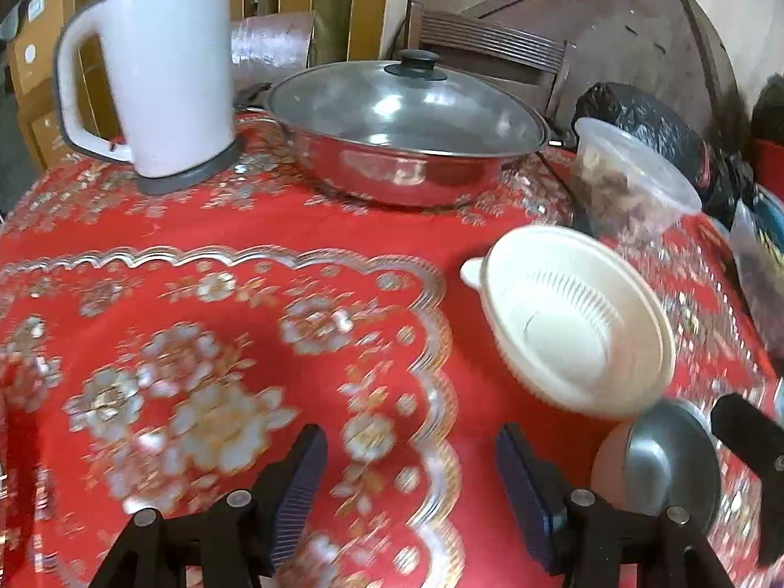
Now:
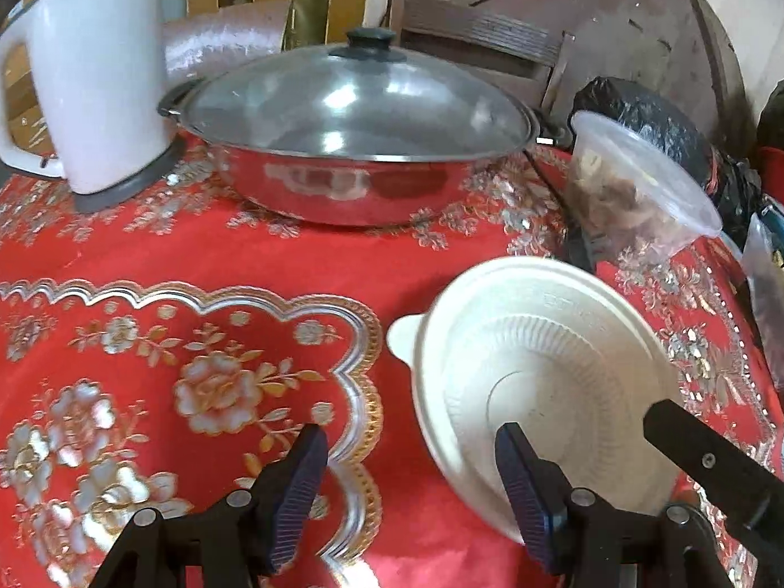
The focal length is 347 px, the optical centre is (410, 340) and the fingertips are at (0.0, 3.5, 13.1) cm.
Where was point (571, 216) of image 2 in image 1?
[577, 202]
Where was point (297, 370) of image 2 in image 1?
[383, 306]
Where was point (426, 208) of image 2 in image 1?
[467, 194]
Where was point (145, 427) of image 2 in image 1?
[250, 354]
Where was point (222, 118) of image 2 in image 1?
[295, 115]
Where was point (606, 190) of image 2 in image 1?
[605, 181]
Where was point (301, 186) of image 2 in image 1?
[372, 172]
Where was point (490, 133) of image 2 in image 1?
[512, 138]
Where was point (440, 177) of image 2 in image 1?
[478, 171]
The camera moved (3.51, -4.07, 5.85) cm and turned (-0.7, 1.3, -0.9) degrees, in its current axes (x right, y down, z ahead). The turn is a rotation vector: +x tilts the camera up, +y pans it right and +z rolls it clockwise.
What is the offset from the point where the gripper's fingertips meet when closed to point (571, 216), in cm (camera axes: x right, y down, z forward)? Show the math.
Match in image 1: (577, 202)
Lens distortion: too large to triangulate
Estimated depth: about 25.1 cm
Right of the camera: about 13.3 cm
Down from the camera: about -10.3 cm
Offset = (right, down, depth) - fingertips = (13.3, -10.3, 25.1) - (0.0, 3.5, 13.1) = (13.3, -13.8, 12.0) cm
Between the fingers? no
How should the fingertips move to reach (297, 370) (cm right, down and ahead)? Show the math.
Match in image 1: (383, 306)
Lens distortion: small
With the camera's turn undone = (383, 306) rotated by (0.7, -1.3, 0.9) degrees = (376, 301)
Disparity in x = 376 - 297 = 79 px
Pixels from centre = 376 - 410 = -34 px
Depth = (focal length * move right - pixels from centre * move ahead) / disparity = (347 * 3.51 - (-34) * 5.85) / 79 = (1217.97 - (-198.9)) / 79 = 1416.87 / 79 = 17.9 cm
Right of the camera: about -6.1 cm
Down from the camera: about 1.6 cm
Offset = (right, down, depth) - fingertips = (-6.1, 1.6, 17.9) - (0.0, 3.5, 13.1) = (-6.1, -1.9, 4.8) cm
Between the fingers? no
